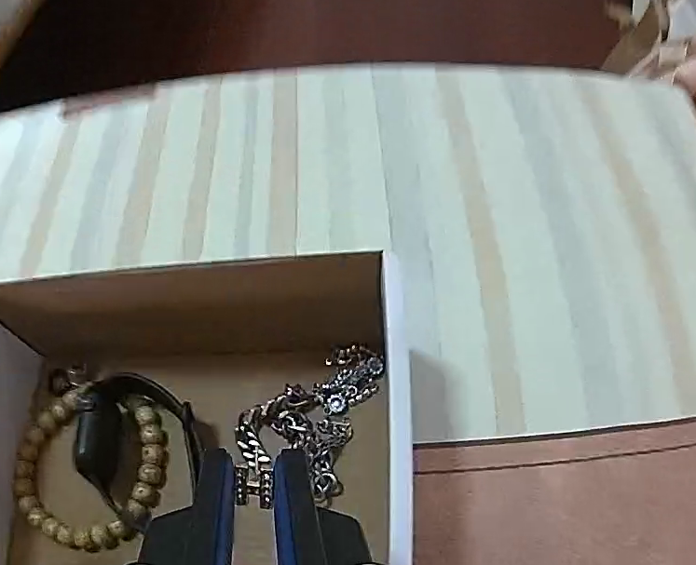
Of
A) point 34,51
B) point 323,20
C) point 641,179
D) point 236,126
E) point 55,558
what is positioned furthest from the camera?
point 34,51

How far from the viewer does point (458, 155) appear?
295 millimetres

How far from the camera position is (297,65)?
1051 millimetres

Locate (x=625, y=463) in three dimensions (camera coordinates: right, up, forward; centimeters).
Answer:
(11.6, -7.0, 20.7)

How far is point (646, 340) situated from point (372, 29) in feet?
3.329

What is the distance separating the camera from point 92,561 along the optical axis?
202mm

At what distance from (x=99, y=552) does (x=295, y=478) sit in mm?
156

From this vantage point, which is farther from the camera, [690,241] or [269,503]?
[690,241]

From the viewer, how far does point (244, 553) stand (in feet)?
0.666

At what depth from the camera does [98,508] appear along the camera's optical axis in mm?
214

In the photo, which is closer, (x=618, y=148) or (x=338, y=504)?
(x=338, y=504)

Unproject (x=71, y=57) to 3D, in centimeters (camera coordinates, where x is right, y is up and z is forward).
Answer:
(-64.3, 55.9, 119.4)

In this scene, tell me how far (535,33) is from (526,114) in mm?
893

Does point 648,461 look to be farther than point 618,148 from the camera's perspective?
No

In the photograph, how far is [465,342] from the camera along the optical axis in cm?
24.2

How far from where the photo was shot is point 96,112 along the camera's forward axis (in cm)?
35.4

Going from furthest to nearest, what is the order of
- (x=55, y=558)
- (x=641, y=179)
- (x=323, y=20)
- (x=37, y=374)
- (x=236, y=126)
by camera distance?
(x=323, y=20), (x=236, y=126), (x=641, y=179), (x=37, y=374), (x=55, y=558)

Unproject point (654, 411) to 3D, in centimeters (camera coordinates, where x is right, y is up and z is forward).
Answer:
(13.3, -5.1, 21.6)

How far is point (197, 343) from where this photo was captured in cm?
23.5

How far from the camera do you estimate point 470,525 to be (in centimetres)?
20.2

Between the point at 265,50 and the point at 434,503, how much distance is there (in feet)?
3.483

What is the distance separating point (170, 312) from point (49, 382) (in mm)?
88

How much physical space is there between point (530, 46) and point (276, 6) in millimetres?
557
